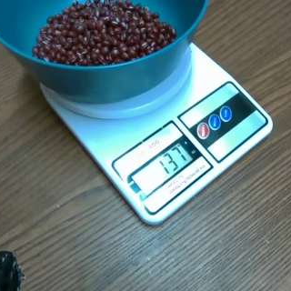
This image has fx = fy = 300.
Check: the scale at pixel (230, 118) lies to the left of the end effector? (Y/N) N
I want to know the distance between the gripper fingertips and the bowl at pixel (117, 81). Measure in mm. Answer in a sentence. Measured at the fingertips, my distance to the bowl at pixel (117, 81) is 140 millimetres.
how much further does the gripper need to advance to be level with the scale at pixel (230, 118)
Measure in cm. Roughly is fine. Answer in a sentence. Only counting the approach direction, the scale at pixel (230, 118) is forward of the fingertip plane by 19 centimetres.
